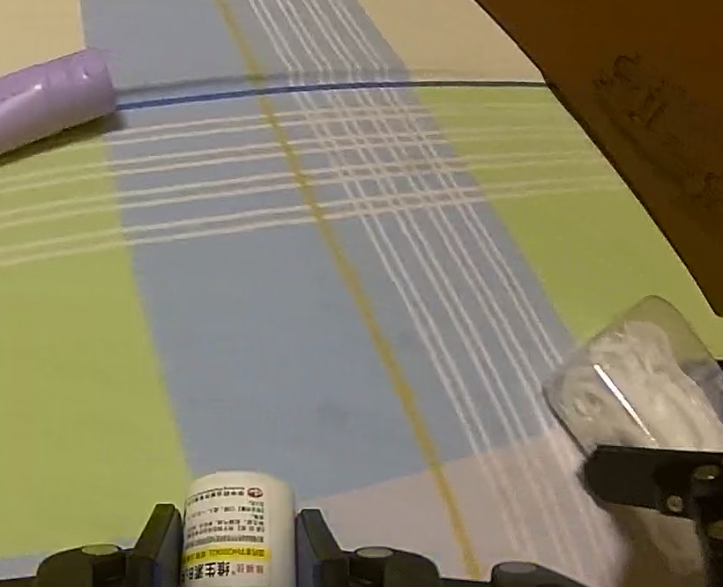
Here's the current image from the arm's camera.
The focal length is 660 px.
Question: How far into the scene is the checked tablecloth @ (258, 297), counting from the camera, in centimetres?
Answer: I'd estimate 21.3 cm.

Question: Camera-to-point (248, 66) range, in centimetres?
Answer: Roughly 28.3 cm.

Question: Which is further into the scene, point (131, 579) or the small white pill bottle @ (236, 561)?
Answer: The small white pill bottle @ (236, 561) sits farther back.

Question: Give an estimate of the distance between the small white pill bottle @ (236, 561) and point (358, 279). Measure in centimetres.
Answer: The distance is about 12.0 cm.

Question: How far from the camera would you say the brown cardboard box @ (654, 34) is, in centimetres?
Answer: Somewhere near 27.0 cm.

